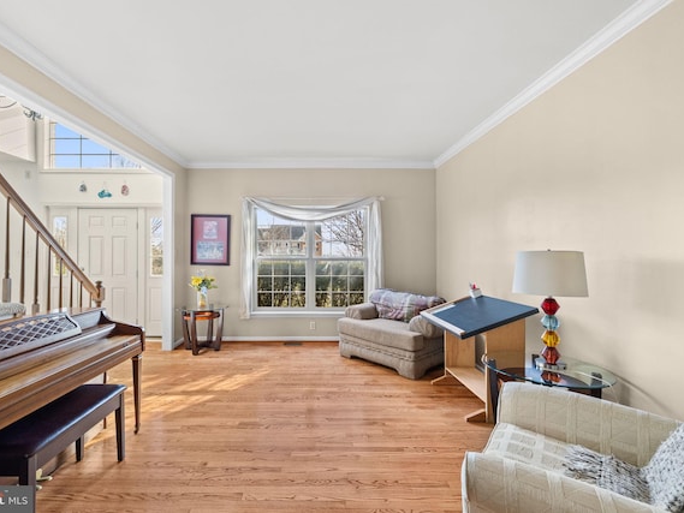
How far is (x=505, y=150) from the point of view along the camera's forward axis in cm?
304

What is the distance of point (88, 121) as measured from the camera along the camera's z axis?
2.69 metres

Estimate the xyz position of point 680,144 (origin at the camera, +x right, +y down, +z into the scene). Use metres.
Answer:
(1.65, -0.54, 1.62)

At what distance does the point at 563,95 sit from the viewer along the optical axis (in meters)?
2.36

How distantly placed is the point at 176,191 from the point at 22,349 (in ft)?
10.1

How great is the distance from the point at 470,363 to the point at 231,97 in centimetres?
328

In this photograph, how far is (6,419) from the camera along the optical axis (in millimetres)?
1283

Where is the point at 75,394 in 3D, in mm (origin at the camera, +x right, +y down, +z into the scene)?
(-1559, 807, 1856)

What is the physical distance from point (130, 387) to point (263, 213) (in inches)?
105

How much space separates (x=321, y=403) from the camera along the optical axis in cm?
276

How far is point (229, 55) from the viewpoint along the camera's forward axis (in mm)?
2171

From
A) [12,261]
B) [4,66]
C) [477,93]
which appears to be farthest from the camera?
[12,261]

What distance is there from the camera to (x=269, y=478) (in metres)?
1.85

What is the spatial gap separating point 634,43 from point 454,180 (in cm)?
224

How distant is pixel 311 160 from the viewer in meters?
4.49

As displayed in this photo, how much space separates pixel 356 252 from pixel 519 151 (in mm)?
2514

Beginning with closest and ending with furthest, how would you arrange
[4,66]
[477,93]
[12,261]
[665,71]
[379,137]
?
[665,71]
[4,66]
[477,93]
[379,137]
[12,261]

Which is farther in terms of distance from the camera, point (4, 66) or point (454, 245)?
point (454, 245)

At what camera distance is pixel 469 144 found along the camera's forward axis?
3701mm

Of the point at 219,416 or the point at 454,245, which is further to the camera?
the point at 454,245

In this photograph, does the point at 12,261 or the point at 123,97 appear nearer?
the point at 123,97

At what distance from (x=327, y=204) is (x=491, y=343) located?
289 cm

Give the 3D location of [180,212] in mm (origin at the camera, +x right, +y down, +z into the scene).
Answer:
(-2217, -611, 4407)
